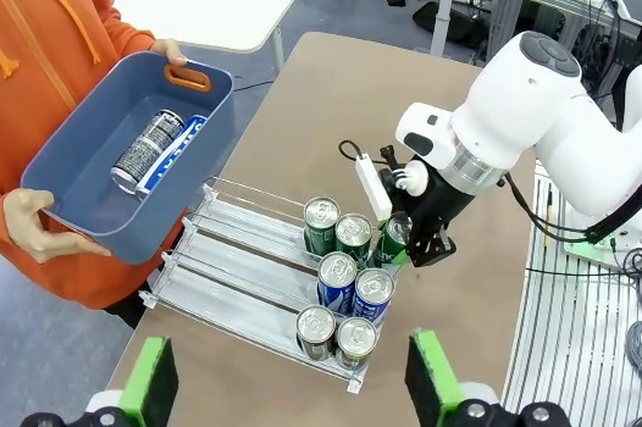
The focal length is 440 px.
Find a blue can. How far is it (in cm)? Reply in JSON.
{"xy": [337, 269], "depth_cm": 57.1}
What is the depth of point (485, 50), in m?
2.299
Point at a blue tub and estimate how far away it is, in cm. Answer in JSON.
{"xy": [132, 226], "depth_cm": 48.2}
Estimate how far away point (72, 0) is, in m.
0.530
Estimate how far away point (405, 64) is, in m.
0.983
